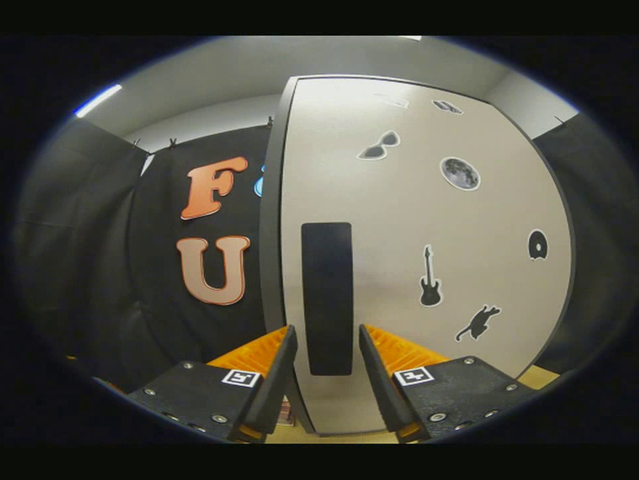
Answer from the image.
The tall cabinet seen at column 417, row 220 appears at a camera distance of 0.17 m.
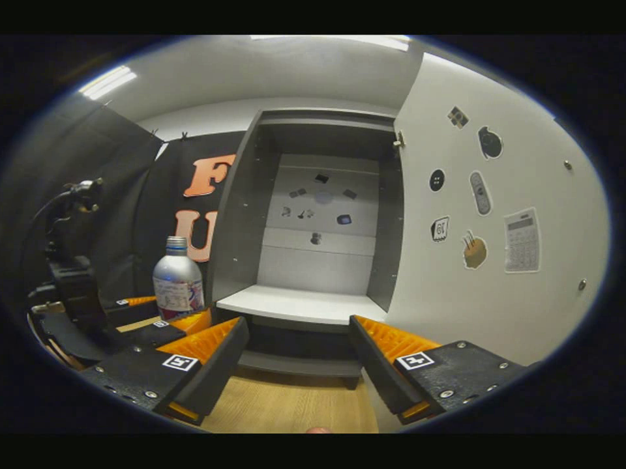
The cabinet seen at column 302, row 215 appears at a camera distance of 0.75 m.
